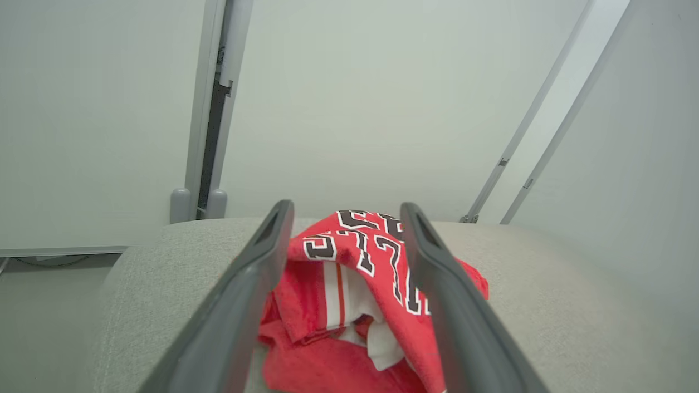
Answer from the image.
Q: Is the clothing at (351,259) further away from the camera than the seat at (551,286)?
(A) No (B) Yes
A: A
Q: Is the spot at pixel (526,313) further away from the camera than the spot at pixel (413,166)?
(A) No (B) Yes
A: A
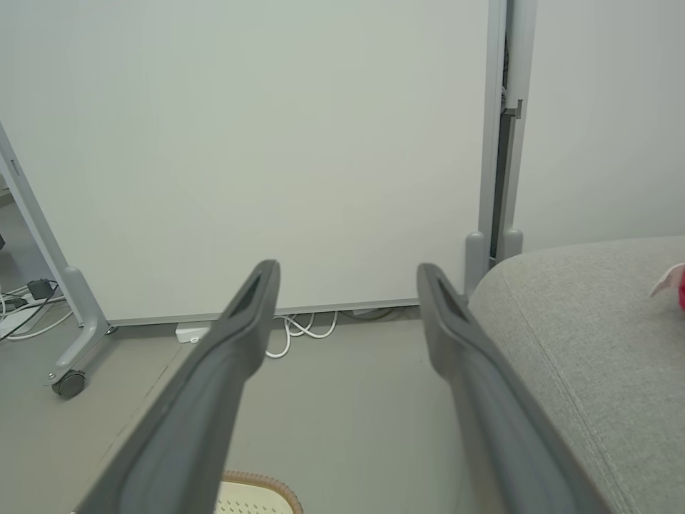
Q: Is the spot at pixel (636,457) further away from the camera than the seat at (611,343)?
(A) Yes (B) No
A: B
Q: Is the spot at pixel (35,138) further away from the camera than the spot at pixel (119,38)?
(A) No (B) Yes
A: B
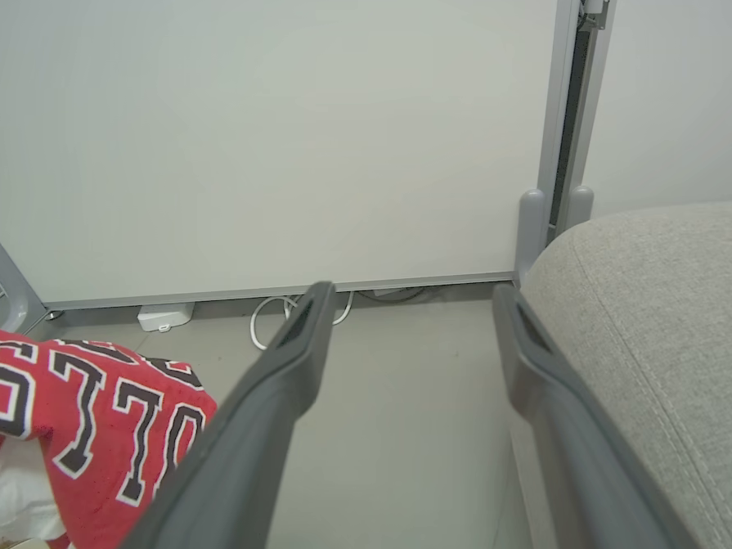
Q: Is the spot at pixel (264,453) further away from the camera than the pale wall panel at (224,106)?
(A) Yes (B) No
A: B
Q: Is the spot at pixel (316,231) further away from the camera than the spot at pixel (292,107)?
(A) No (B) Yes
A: B
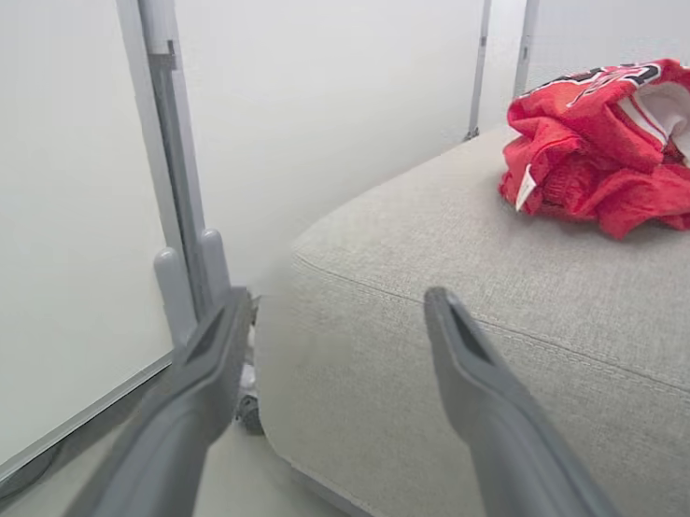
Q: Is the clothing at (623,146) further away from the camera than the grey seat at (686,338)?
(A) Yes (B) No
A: A
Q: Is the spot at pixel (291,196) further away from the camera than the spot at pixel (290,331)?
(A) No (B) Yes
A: B
